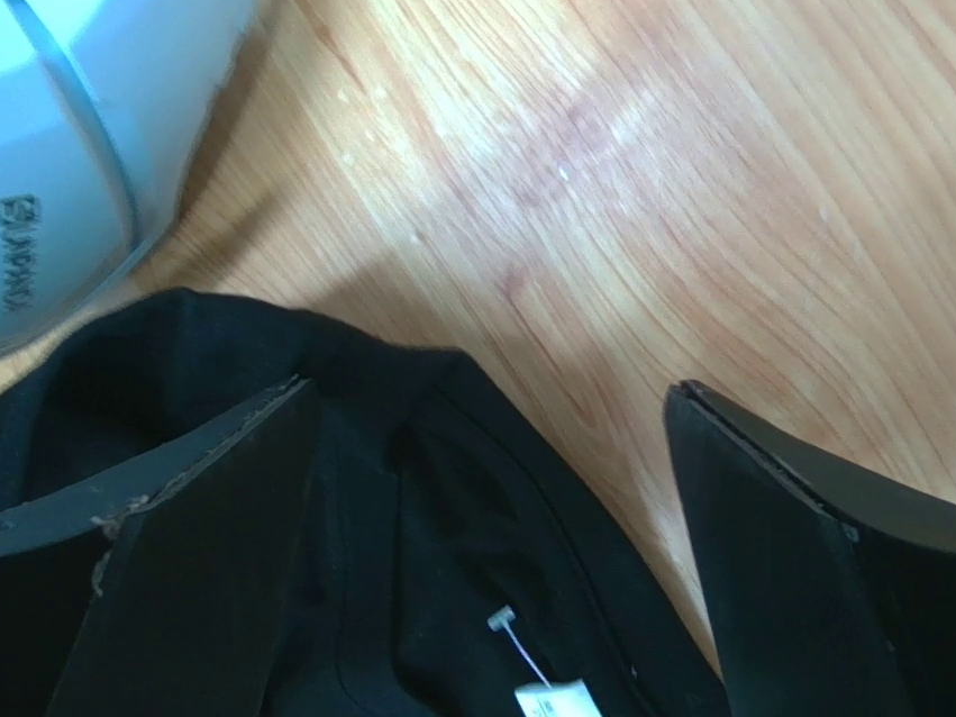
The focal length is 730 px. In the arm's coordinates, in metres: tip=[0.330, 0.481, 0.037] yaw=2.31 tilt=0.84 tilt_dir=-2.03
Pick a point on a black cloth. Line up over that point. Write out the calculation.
Black cloth: pixel (340, 448)
Spot straight below the gripper: (524, 375)
Error right in the image ~ -0.049 m
Error up in the image ~ -0.022 m
Image right, in the arm's axes = (cos(yaw), sin(yaw)) = (cos(2.31), sin(2.31)) = (-0.674, 0.739)
Image up, in the arm's axes = (-sin(yaw), cos(yaw)) = (-0.739, -0.674)
Move = error right * image right + error up * image up = -0.049 * (-0.674, 0.739) + (-0.022) * (-0.739, -0.674) = (0.049, -0.021) m
Goal = tip + move = (0.330, 0.481) + (0.049, -0.021) = (0.379, 0.460) m
Length of the move = sqrt(0.049**2 + (-0.021)**2) = 0.053 m
Lined up already (within 0.02 m)? 0.053 >= 0.02, so no
